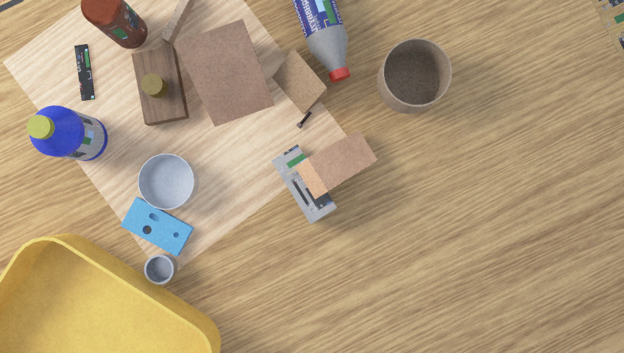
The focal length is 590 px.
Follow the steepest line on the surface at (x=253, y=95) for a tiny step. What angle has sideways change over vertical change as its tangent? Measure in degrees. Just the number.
40

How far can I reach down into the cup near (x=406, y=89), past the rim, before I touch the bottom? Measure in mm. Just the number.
68

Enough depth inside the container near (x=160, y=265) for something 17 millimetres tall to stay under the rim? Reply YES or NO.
YES.

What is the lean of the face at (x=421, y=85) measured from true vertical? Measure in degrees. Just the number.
90

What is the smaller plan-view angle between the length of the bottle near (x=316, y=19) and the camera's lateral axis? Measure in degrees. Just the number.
71

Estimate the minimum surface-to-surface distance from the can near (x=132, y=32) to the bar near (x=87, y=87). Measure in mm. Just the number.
42

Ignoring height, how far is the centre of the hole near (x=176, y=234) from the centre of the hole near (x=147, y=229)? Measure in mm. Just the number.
44

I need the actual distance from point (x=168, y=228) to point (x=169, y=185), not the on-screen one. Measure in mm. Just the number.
65

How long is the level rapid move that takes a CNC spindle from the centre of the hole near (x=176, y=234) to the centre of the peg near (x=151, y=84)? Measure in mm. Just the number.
220

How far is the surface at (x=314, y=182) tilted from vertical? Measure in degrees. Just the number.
38

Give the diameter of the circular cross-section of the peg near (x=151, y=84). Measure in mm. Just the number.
31

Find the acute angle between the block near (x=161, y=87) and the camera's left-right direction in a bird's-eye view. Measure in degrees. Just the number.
79

